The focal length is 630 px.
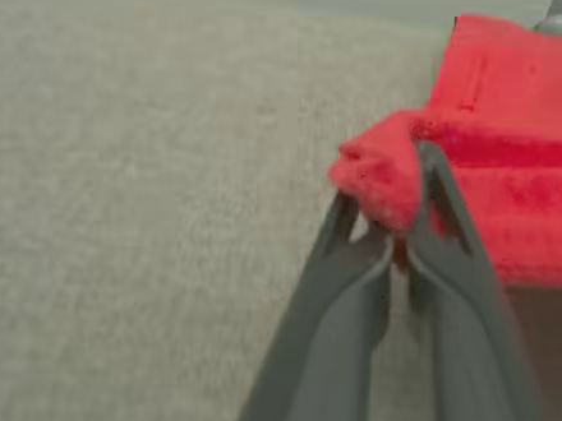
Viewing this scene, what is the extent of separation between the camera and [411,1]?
53.2 centimetres

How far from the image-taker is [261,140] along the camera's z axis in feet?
0.667

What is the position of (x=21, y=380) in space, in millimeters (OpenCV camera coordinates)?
(-54, 36, 147)

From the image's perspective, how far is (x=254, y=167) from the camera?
19.4 cm

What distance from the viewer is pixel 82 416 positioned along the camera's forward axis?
0.142m

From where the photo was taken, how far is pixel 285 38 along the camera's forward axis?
10.01 inches

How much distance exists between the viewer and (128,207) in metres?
0.181

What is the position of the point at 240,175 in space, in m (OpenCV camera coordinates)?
(-0.011, -0.011, 0.192)

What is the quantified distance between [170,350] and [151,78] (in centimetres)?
10.8

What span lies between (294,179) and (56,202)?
0.216 ft

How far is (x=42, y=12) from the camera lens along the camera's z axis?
0.254 metres

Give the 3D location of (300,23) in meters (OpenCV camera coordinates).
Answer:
(0.009, -0.083, 0.268)

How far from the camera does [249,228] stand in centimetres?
17.7

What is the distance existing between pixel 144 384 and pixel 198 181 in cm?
6.3

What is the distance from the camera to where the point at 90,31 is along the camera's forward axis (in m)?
0.244
